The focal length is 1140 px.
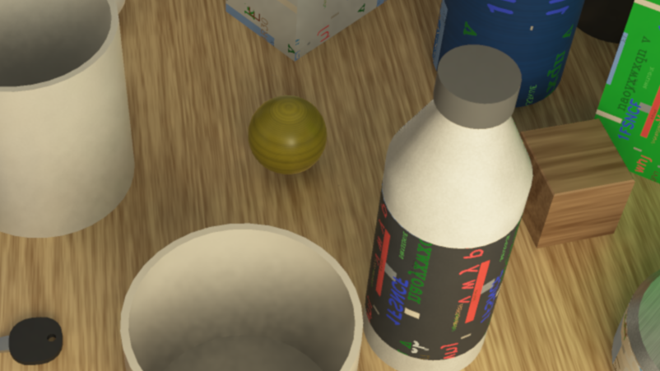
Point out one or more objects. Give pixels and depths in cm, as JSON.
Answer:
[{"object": "block", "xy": [574, 183], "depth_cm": 53.6}, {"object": "key", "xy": [23, 342], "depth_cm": 50.8}, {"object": "bottle", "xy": [448, 217], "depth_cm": 42.6}, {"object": "ball", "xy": [287, 134], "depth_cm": 55.5}]

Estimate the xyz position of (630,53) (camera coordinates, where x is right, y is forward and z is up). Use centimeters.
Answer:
(14.4, 54.6, 6.3)

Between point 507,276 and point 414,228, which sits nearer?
point 414,228

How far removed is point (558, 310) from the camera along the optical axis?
21.26 inches

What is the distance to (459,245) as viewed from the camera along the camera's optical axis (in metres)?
0.44

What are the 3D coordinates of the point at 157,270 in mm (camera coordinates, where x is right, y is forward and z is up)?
(-67, 447, -33)

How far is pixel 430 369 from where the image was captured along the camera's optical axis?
19.94 inches

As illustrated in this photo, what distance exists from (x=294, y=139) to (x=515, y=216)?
15.1 cm

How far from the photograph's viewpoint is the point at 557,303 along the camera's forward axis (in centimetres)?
54.3

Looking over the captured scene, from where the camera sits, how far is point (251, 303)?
1.630 ft

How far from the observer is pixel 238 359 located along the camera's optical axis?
0.51m

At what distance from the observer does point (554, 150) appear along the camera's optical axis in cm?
54.9

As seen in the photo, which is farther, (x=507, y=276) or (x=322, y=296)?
(x=507, y=276)

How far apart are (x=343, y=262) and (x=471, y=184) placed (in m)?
0.14

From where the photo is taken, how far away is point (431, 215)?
0.43 m

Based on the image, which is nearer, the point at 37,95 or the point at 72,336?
the point at 37,95

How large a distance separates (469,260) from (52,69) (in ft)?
0.83

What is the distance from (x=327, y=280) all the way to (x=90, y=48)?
186 millimetres
